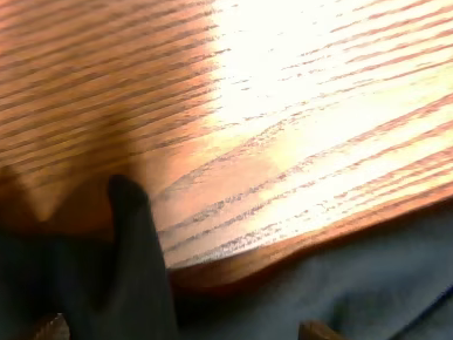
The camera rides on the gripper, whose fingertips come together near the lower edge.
### The gripper needs to line up with the black cloth at pixel (434, 290); what side-to-side move does that take?
right: 10.9 centimetres

### What's the approach-axis offset to the black cloth at pixel (434, 290) from the fingertips?
5.9 centimetres

